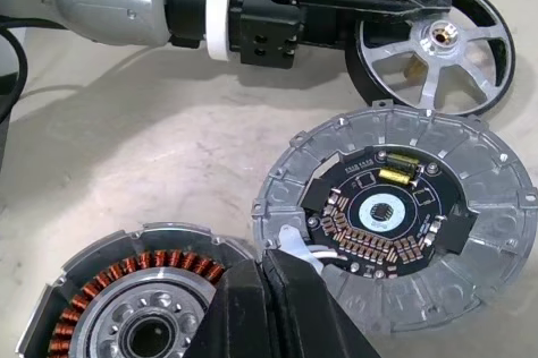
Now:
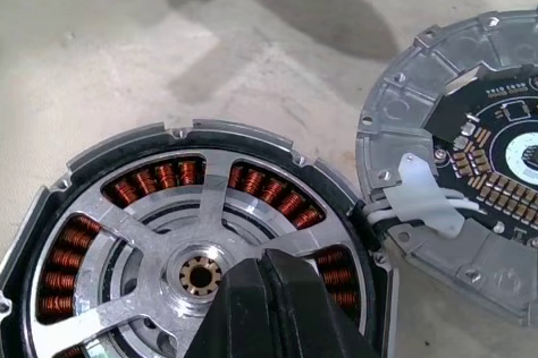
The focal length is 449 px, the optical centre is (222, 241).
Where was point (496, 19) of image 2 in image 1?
[342, 119]
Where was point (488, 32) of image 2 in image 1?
[339, 128]
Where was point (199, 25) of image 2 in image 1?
[158, 150]
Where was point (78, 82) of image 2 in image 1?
[75, 210]
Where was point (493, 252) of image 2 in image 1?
[344, 285]
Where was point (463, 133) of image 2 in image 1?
[330, 202]
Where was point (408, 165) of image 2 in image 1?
[284, 233]
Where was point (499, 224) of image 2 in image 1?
[355, 265]
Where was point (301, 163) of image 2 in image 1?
[217, 242]
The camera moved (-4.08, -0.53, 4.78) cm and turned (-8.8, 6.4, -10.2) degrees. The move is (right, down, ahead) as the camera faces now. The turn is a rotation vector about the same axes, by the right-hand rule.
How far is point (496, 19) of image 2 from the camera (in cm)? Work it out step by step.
Match in image 1: (342, 119)
Lens distortion: small
With the camera's turn undone = (342, 119) rotated by (8.8, -6.4, 10.2) degrees = (321, 66)
Shift in x = 321 - 496 = -175 px
Pixels from centre = 321 - 222 = 99 px
Depth = (focal length * move right - pixels from centre * move ahead) / shift = (449 * (-4.08) - 99 * 4.78) / (-175) = (-1831.92 - 473.22) / (-175) = -2305.14 / (-175) = 13.2 cm
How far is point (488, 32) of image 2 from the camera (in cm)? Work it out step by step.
Match in image 1: (339, 128)
Lens distortion: small
With the camera's turn undone = (339, 128) rotated by (8.8, -6.4, 10.2) degrees = (316, 75)
Shift in x = 316 - 488 = -172 px
Pixels from centre = 316 - 222 = 94 px
Depth = (focal length * move right - pixels from centre * move ahead) / shift = (449 * (-4.08) - 94 * 4.78) / (-172) = (-1831.92 - 449.32) / (-172) = -2281.24 / (-172) = 13.3 cm
